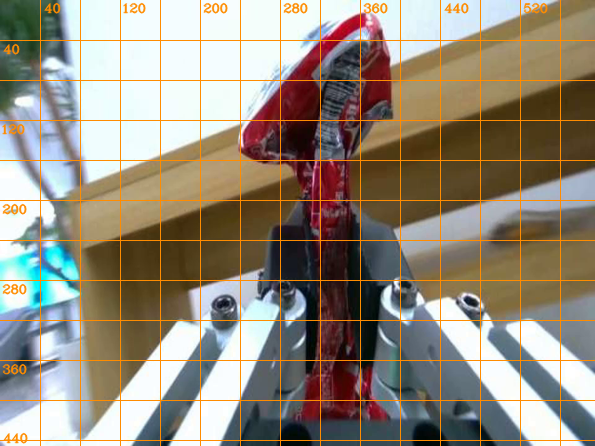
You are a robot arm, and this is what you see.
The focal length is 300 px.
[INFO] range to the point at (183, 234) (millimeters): 959
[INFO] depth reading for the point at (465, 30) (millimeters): 1175
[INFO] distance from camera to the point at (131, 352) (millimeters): 703
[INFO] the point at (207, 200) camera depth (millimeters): 571
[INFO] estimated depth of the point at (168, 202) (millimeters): 585
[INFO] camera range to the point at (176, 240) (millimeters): 961
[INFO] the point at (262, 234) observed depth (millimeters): 908
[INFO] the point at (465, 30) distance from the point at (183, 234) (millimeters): 1201
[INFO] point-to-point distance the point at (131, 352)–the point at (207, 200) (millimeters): 369
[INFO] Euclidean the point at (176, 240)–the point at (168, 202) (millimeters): 407
